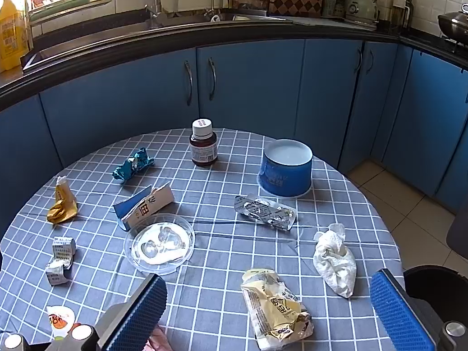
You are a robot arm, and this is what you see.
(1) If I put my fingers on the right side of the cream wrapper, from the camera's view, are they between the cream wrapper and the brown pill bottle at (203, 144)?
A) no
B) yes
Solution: A)
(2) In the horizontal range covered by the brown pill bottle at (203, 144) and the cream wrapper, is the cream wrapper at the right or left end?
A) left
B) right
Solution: B)
